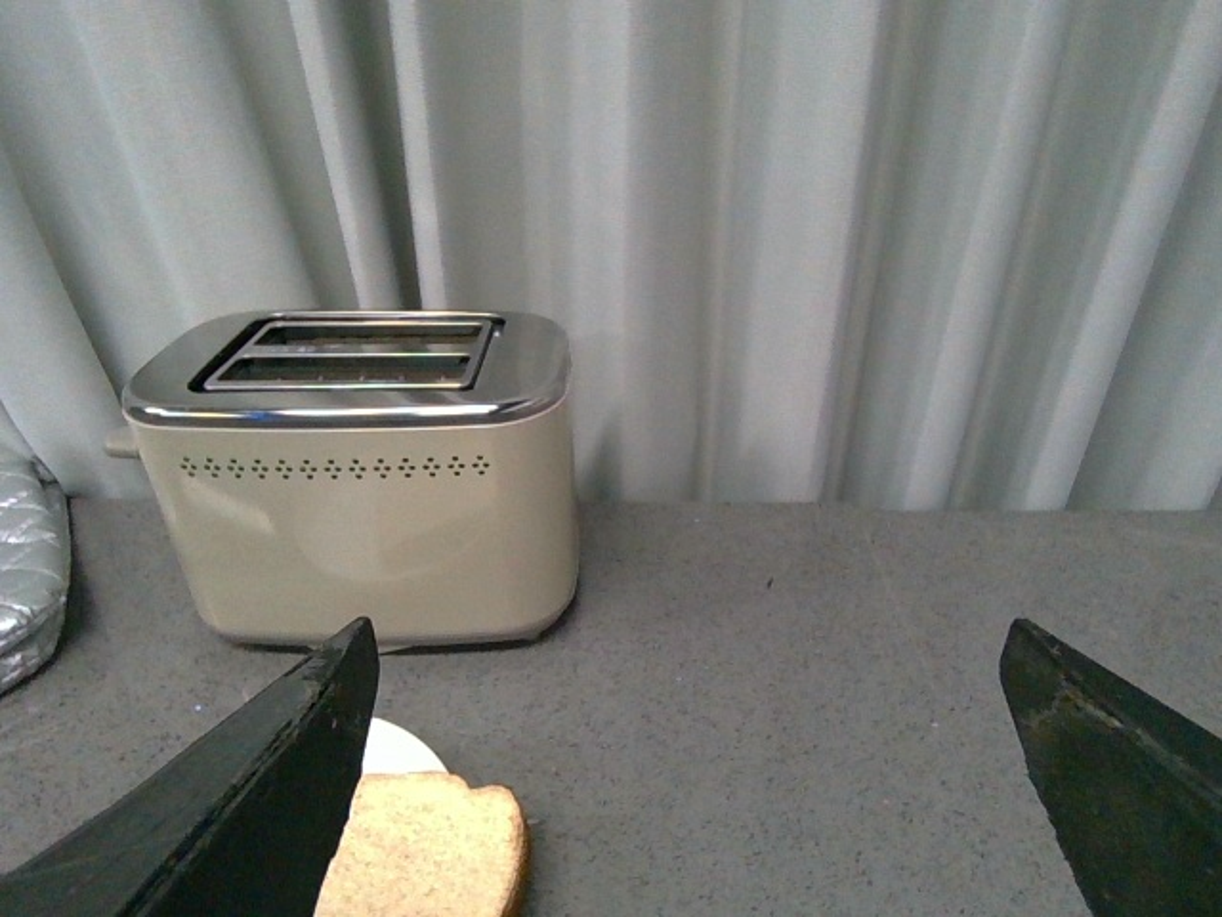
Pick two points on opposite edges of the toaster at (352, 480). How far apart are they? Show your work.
Physical size ≈ 23.7 cm
Edges: (151, 480), (571, 480)
Size in pixels = 571 - 151 = 420 px
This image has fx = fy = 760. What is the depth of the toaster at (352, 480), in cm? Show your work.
Depth = focal length × physical size / size in pixels = 760 × 23.7 / 420 = 42.9 cm
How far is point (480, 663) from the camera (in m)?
0.491
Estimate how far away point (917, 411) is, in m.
0.627
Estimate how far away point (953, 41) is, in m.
0.501
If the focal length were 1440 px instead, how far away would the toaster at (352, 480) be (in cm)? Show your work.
Depth = focal length × physical size / size in pixels = 1440 × 23.7 / 420 = 81.3 cm
